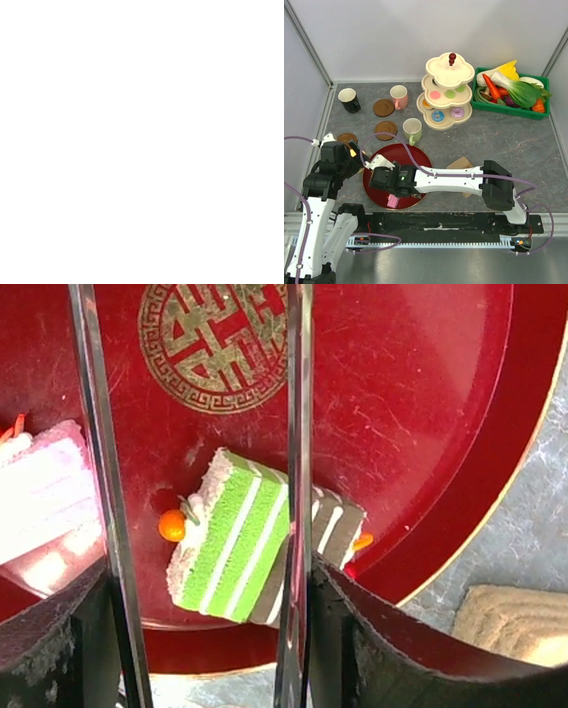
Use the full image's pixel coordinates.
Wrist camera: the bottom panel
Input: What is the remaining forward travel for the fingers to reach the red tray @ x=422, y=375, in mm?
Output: Still 115 millimeters.
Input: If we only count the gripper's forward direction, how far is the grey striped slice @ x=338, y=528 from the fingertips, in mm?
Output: Estimated 51 millimeters.
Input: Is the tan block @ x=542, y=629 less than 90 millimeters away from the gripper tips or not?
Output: No
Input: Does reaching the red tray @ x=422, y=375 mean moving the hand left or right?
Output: It's right for the red tray @ x=422, y=375.
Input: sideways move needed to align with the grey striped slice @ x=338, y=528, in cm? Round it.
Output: 5 centimeters to the right, more or less.
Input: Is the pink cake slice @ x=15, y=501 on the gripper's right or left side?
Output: The pink cake slice @ x=15, y=501? left.
